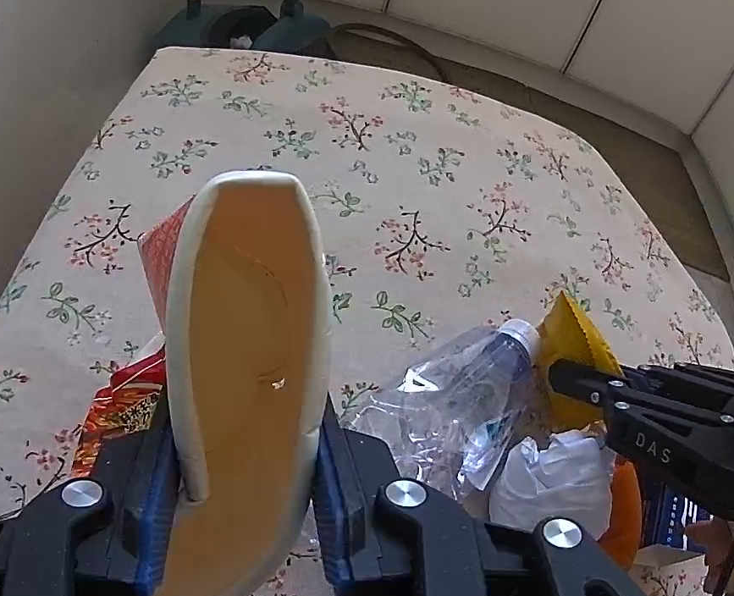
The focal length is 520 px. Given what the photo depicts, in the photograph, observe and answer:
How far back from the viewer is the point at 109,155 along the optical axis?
0.340m

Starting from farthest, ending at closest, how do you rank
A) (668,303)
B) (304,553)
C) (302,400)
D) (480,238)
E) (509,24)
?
(509,24) > (668,303) > (480,238) > (304,553) > (302,400)

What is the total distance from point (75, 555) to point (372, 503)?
0.153 feet

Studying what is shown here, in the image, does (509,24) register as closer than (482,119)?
No

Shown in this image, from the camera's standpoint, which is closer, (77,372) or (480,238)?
(77,372)

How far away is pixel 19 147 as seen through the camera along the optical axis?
444 millimetres

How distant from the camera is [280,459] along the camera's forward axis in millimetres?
97

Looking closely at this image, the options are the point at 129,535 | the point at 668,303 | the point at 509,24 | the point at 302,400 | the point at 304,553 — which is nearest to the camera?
the point at 129,535

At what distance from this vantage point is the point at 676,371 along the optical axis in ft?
0.832

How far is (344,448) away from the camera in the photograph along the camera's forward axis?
0.096 metres

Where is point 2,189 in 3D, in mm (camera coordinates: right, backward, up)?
(-366, -428, 110)

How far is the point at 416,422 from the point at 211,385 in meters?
0.203

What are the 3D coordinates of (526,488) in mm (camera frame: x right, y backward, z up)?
(82, -239, -93)

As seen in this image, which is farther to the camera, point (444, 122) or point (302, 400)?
point (444, 122)

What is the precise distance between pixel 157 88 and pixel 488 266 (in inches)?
12.02

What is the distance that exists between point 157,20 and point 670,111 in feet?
3.726

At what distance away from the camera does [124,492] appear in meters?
0.075

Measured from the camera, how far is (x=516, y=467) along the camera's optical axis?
246mm

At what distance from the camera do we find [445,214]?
1.276 feet

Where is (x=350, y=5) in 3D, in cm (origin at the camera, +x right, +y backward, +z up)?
(-0.7, -91.5, 56.9)

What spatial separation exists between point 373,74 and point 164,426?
1.398 ft

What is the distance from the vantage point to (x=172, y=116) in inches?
14.86

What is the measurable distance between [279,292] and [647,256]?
1.570ft
